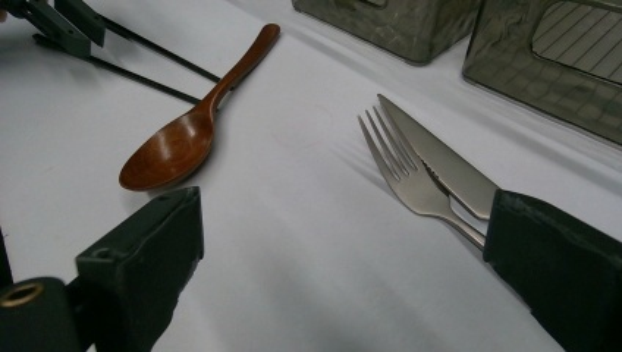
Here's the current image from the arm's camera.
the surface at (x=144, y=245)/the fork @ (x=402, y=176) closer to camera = The surface at (x=144, y=245)
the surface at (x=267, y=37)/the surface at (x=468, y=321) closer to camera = The surface at (x=468, y=321)
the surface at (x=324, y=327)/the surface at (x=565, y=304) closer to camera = The surface at (x=565, y=304)
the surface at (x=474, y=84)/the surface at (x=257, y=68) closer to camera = The surface at (x=474, y=84)
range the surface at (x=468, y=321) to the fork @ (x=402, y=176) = 7.3 cm
